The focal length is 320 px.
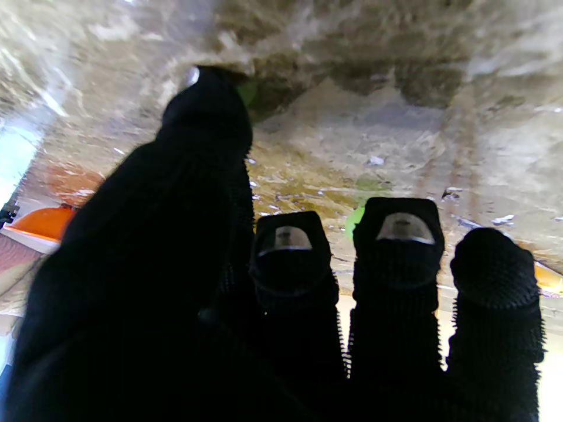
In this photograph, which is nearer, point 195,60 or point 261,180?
point 195,60

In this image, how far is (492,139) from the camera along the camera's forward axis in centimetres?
8.1

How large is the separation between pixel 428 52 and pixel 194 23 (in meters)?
0.051

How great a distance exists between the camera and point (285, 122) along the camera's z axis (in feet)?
0.329

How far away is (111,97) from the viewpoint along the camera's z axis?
115mm

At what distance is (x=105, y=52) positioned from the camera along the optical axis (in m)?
0.091

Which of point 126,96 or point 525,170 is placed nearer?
point 525,170

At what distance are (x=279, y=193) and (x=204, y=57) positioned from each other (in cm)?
8.9

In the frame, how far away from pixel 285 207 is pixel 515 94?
0.421 ft

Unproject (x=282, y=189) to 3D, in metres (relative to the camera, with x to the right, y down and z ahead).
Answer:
(0.001, -0.010, 0.157)

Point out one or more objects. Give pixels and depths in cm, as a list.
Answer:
- green candy (248, 92): 9.1 cm

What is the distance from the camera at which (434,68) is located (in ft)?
0.215

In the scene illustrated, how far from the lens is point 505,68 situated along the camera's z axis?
60 mm

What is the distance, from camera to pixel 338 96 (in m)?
0.082

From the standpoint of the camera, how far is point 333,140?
0.102 m

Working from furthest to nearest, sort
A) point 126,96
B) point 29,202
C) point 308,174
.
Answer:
point 29,202
point 308,174
point 126,96

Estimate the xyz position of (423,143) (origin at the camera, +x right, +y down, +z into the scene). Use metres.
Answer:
(0.041, -0.019, 0.091)

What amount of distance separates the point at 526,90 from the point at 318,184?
84 mm
